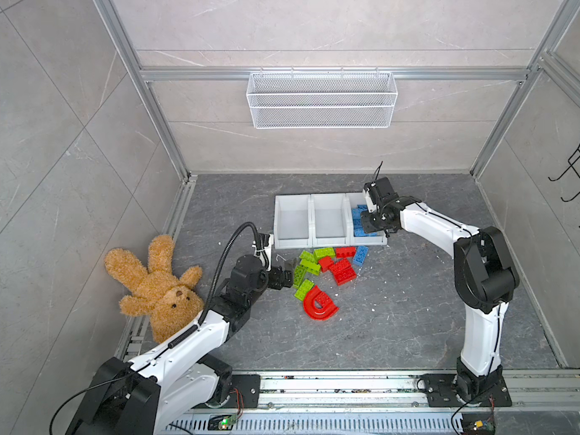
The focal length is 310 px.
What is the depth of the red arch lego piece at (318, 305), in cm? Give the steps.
Actual span ≈ 9.7 cm
Endpoints: (306, 293), (330, 317)
Span in pixels = √((330 - 306)² + (317 - 293)²) = 34 px
Distance from the camera = focal length · actual span / span in pixels = 310 · 9.7 / 34 = 88.4 cm
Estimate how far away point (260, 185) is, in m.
1.200
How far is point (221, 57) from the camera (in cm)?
90.8
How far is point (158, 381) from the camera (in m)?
0.437
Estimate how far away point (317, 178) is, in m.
1.218
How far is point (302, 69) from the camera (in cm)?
92.6
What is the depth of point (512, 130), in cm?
107.8
